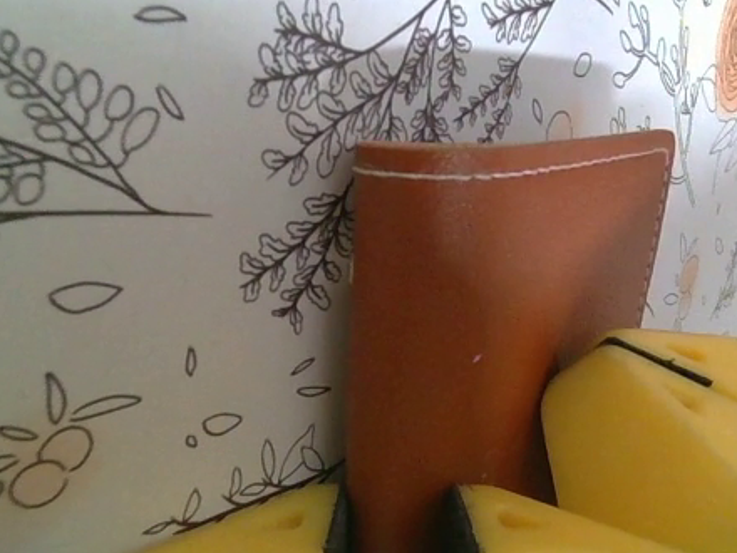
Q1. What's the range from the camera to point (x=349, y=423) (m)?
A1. 0.086m

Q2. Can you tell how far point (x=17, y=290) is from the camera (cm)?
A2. 5.8cm

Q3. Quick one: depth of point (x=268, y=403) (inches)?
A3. 3.2in

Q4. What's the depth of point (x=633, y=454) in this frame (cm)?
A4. 8.7cm

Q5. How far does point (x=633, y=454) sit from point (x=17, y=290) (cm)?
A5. 7.6cm

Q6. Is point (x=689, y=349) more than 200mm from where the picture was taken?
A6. no

